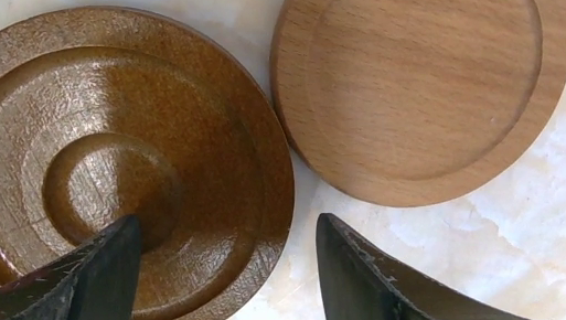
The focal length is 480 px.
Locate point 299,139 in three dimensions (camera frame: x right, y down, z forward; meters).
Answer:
(0.005, -0.006, 0.144)

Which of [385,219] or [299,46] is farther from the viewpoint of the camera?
[385,219]

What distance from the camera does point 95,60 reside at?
4.95 inches

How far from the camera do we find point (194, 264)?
151 millimetres

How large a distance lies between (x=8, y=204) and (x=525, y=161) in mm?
166

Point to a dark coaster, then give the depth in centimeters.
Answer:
(104, 153), 13.6 centimeters

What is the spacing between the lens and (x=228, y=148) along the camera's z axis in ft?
0.456

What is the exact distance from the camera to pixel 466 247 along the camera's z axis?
17.4cm

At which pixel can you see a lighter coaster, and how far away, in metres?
(424, 49), 0.142 metres

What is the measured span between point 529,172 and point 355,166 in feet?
0.207

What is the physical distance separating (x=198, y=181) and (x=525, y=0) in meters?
0.108

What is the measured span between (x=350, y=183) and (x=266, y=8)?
0.059 metres

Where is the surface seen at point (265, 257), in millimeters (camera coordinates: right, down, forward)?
(-6, 31, 151)

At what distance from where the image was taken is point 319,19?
13.4 cm

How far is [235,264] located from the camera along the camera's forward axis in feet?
0.499

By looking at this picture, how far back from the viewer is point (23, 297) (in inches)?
3.13

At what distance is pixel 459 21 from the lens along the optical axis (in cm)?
14.1

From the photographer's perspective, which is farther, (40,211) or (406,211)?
(406,211)

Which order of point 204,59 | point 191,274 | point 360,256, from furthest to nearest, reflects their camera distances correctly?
point 191,274 → point 204,59 → point 360,256
